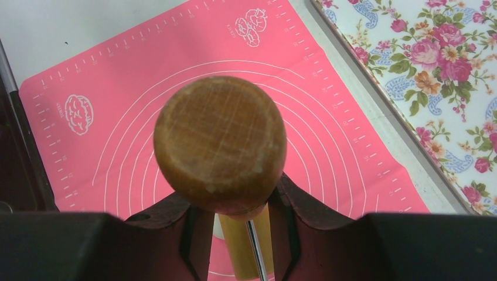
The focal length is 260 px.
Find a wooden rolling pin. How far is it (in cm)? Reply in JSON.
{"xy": [220, 134], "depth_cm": 6.2}
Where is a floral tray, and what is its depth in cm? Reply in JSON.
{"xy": [421, 42], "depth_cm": 25.5}
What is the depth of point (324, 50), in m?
0.26
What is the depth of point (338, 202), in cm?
22.9
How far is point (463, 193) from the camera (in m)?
0.22
